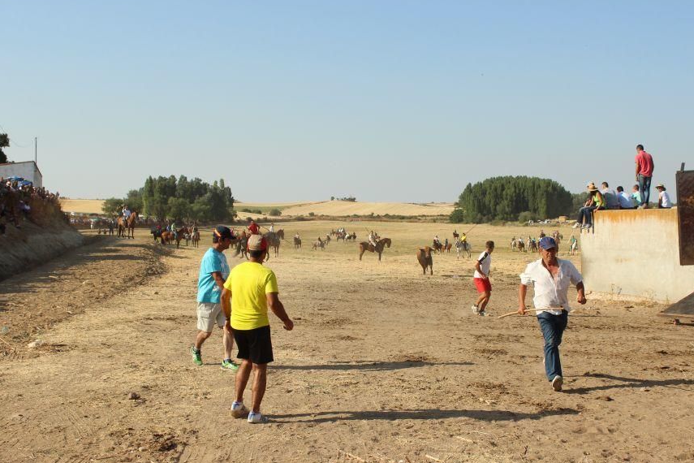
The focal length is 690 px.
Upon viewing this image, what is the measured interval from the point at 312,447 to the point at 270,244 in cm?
3288

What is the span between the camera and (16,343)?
10.5m

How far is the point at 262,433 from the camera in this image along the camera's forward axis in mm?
6325

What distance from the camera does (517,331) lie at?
41.4 ft

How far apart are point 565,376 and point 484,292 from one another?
5.76m

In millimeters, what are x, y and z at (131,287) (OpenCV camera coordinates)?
(-5952, 1540, 19211)

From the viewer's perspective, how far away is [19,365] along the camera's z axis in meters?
9.01

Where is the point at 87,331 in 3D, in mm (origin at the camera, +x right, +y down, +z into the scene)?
(-4393, 1696, 11740)

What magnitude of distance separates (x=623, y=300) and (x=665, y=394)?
9.95 m

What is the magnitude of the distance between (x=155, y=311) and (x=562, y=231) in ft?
220

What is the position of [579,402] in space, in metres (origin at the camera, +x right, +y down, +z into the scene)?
(2.48, 1.83, 7.39)

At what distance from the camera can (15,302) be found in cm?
1474

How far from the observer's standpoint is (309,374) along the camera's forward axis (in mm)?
8711

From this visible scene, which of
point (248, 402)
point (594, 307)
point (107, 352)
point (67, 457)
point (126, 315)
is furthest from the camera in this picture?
point (594, 307)

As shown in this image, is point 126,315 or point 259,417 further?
point 126,315

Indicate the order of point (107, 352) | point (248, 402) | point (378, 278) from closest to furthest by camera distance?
point (248, 402)
point (107, 352)
point (378, 278)

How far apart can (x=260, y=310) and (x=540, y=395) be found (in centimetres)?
336

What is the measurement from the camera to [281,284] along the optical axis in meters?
21.4

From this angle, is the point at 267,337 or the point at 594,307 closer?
the point at 267,337

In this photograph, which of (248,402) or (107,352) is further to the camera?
(107,352)

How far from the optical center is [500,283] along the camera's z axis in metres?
23.8

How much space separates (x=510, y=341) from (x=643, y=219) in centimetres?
726

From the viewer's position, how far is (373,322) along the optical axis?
13713mm
